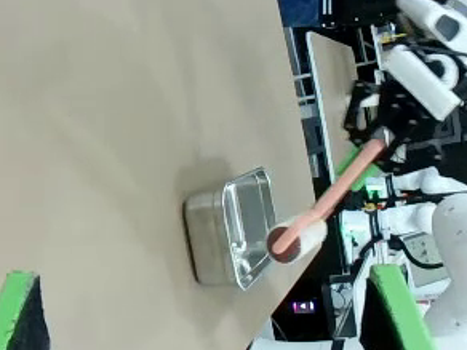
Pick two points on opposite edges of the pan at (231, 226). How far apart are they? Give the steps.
Actual span ≈ 11.9 cm
Edge pixels: (224, 182), (237, 288)
Apparent span = √((237 - 224)² + (288 - 182)²) = 107 px
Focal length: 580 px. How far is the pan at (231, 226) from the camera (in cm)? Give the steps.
Distance from the camera = focal length · actual span / apparent span = 580 · 11.9 / 107 = 64.5 cm
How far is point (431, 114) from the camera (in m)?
0.554
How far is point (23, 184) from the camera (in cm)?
42.3
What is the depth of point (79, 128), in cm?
50.2
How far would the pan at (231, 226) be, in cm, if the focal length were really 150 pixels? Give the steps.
Distance from the camera = focal length · actual span / apparent span = 150 · 11.9 / 107 = 16.7 cm
